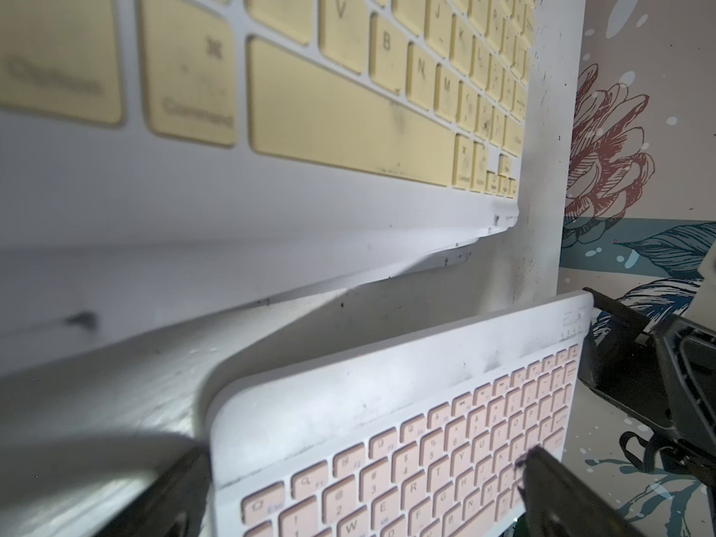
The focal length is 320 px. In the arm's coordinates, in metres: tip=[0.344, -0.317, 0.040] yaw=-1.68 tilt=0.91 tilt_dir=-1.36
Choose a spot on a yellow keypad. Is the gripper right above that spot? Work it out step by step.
Yellow keypad: at (20, 62)
Going straight down, the gripper lands at: (295, 418)
Offset right in the picture ≈ -0.056 m
Offset up in the picture ≈ 0.086 m
Picture right, in the arm's axes = (cos(yaw), sin(yaw)) = (cos(-1.68), sin(-1.68)) = (-0.109, -0.994)
Picture up, in the arm's axes = (-sin(yaw), cos(yaw)) = (0.994, -0.109)
Move = offset right · picture right + offset up · picture up = -0.056 · (-0.109, -0.994) + 0.086 · (0.994, -0.109) = (0.092, 0.046) m
Target = tip + move = (0.344, -0.317) + (0.092, 0.046) = (0.436, -0.271) m
Distance to move = √(0.092² + 0.046²) = 0.103 m
Lined up (within 0.02 m)? 0.103 ≥ 0.02, so no
